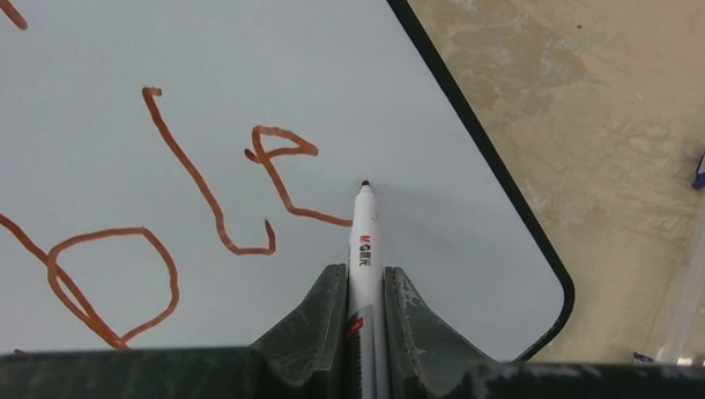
**Question:** Pixel (644, 327): less than 40 cm from camera?
**Answer:** Yep.

**Question:** Pixel (480, 17): less than 50 cm from camera?
**Answer:** Yep.

**Question:** Pixel (495, 4): less than 44 cm from camera?
**Answer:** Yep.

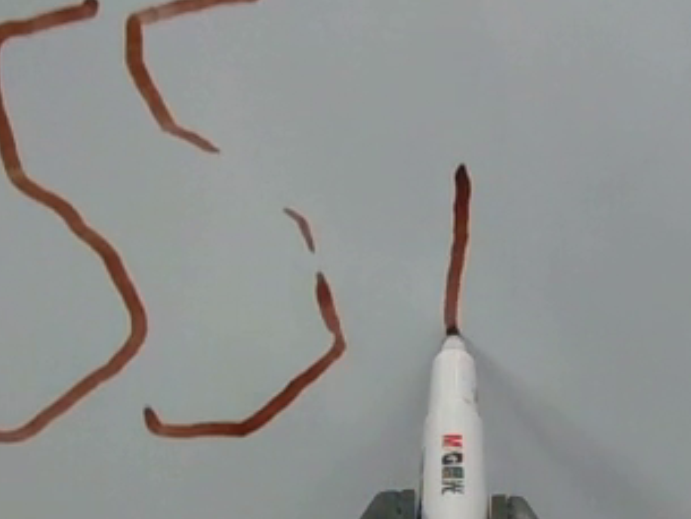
**Question:** Pixel (137, 468): less than 30 cm from camera?
**Answer:** Yep.

**Question:** Pixel (216, 166): less than 9 cm from camera?
**Answer:** Nope.

**Question:** Pixel (198, 497): less than 30 cm from camera?
**Answer:** Yep.

